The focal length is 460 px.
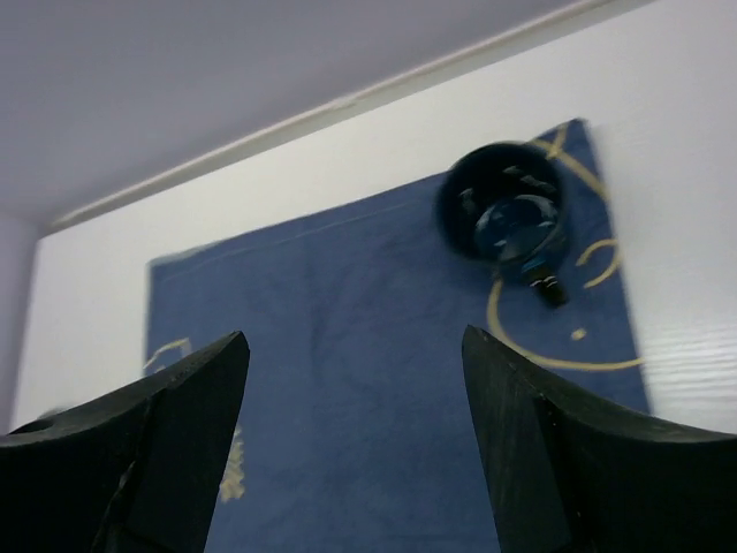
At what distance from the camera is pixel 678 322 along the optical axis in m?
0.307

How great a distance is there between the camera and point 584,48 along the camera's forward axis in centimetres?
38.3

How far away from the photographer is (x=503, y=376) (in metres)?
0.105

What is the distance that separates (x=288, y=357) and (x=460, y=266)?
18.8 cm

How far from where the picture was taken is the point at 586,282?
0.336 m

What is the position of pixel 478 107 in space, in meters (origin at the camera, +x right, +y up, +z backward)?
(0.100, 0.159, -0.419)

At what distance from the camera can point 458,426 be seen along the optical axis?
35.7cm

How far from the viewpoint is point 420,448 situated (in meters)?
0.368

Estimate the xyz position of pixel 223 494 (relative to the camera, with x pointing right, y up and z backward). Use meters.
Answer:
(-0.147, -0.216, -0.454)

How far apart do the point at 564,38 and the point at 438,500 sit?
40.4 centimetres

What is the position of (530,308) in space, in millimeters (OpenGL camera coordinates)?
(123, -22, -350)

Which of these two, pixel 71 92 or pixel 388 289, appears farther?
pixel 71 92

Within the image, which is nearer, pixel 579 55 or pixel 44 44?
pixel 579 55

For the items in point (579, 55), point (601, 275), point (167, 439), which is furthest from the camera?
point (579, 55)

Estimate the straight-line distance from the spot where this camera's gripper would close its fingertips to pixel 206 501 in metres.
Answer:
0.063

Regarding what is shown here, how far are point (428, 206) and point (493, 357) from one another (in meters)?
0.301

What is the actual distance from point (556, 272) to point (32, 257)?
84.0 centimetres

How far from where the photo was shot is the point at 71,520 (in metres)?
0.064

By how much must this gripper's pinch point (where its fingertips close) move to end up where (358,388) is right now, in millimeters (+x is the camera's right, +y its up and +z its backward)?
(-5, -77, -255)

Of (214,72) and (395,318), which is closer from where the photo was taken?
(395,318)

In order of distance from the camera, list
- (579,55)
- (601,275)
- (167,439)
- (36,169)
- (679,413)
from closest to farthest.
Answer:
(167,439), (679,413), (601,275), (579,55), (36,169)

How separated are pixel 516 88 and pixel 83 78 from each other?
426 mm

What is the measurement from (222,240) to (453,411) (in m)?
0.341

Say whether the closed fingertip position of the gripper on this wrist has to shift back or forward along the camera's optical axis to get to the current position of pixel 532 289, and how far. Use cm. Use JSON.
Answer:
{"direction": "forward", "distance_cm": 20.3}

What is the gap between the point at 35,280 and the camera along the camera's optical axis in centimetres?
74.8

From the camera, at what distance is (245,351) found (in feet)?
0.477

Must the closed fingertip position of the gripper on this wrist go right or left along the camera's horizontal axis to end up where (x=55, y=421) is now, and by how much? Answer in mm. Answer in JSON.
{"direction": "left", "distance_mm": 50}
